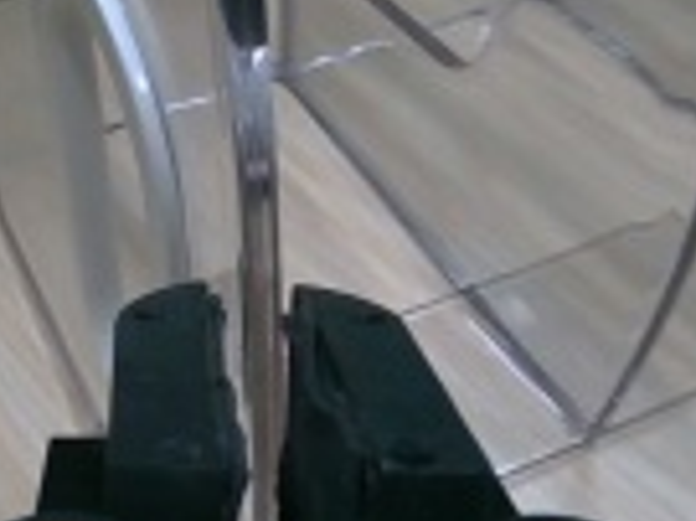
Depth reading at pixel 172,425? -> 3.1 in
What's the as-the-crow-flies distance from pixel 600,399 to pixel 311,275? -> 2.4 in
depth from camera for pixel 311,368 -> 3.7 in
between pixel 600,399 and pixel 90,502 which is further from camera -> pixel 600,399
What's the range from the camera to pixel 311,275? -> 9.1 in
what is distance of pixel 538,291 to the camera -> 9.2 in
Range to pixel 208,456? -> 3.0 in
